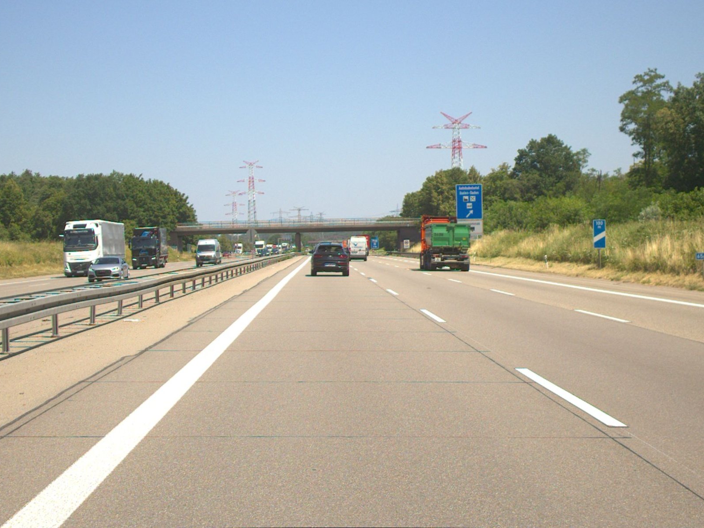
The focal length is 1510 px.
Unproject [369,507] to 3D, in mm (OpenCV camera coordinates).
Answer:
(102, 1400, 8737)

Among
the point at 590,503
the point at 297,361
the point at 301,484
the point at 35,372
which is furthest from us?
the point at 297,361

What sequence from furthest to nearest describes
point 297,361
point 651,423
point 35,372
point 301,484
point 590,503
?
point 297,361 → point 35,372 → point 651,423 → point 301,484 → point 590,503

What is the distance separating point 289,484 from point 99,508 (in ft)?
4.63

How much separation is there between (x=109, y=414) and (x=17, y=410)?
959 millimetres

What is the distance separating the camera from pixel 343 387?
52.5 feet

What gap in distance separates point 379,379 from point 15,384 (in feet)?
13.2

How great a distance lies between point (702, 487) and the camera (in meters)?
9.52

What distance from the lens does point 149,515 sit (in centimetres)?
854

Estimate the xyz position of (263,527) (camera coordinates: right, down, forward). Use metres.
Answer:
(-0.48, 1.41, 8.11)

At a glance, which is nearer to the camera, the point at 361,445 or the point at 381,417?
the point at 361,445

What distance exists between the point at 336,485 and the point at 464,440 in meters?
2.45

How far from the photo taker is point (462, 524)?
27.0 feet

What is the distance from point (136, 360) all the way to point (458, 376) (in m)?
4.46

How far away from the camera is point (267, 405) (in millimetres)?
14218

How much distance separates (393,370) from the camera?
718 inches

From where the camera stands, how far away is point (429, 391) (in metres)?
15.8

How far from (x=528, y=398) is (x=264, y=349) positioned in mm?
7435

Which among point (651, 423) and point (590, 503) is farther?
point (651, 423)

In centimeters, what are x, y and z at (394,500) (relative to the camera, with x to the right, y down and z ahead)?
(26, 140, 902)

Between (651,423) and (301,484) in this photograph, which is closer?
(301,484)

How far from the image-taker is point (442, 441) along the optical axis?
11721 mm

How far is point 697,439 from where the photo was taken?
12.0 m
